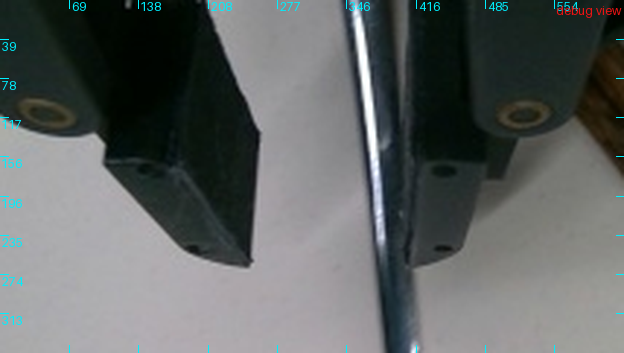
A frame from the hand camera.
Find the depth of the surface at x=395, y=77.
Along the camera's viewing axis, the surface at x=395, y=77 is 125 mm out.

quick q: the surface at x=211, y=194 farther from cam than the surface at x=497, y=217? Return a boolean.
False

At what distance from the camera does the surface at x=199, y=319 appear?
The surface at x=199, y=319 lies at roughly 149 mm from the camera.

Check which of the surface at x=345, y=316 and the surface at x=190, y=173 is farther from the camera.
Out of the surface at x=345, y=316 and the surface at x=190, y=173, the one further from the camera is the surface at x=345, y=316.

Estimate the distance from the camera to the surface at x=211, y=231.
Looking through the camera, the surface at x=211, y=231 is about 93 mm away.

